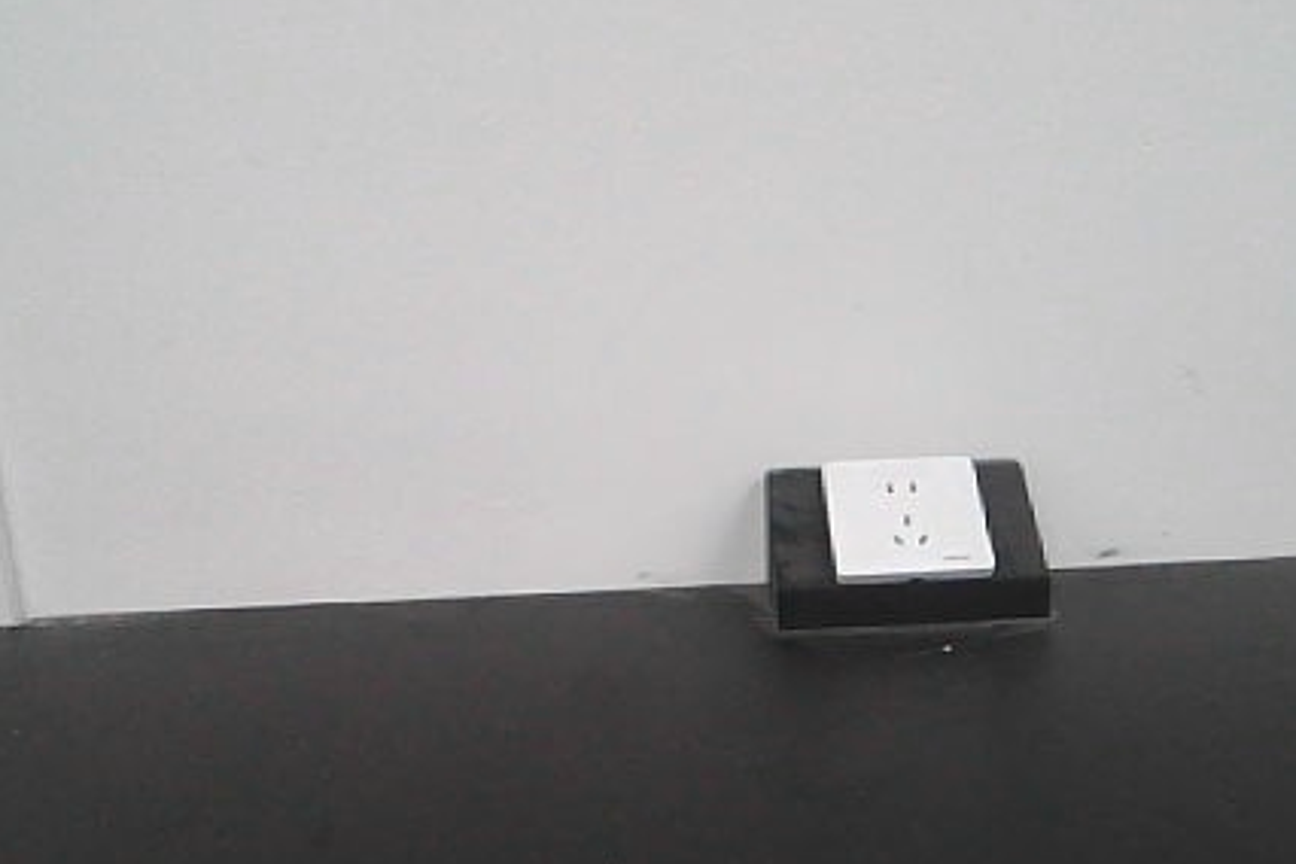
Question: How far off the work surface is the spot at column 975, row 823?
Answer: 0 millimeters

